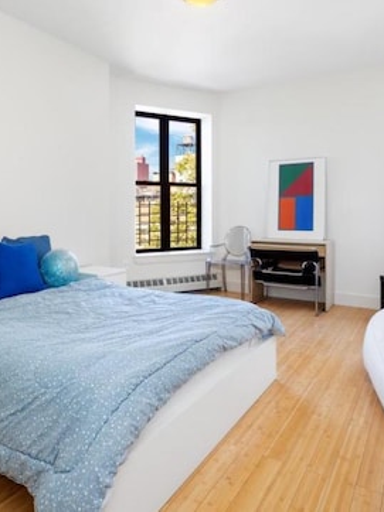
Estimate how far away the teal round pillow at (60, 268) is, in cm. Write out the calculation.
Opposite edges: (40, 267), (79, 267)
Physical size ~ 30.2 cm
Size in the image = 79 - 40 = 39 px
Focal length ~ 400 px
Depth = focal length * physical size / size in the image = 400 * 30.2 / 39 = 309.7 cm
